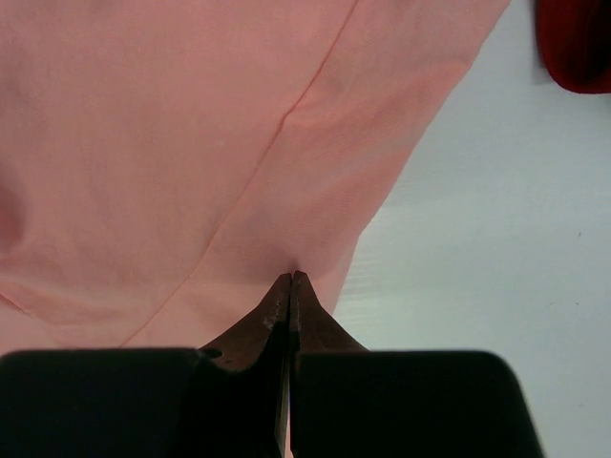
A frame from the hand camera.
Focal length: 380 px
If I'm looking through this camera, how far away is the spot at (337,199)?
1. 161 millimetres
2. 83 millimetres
1. 161 millimetres
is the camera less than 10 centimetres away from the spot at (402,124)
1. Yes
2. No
2. No
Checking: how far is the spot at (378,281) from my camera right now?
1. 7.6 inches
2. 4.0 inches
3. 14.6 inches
1. 7.6 inches
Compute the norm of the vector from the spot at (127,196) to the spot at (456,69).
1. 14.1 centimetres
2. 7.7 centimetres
1. 14.1 centimetres
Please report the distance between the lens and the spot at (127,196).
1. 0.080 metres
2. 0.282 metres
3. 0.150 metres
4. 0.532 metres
3. 0.150 metres
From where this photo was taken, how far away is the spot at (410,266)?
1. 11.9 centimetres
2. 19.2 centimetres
2. 19.2 centimetres
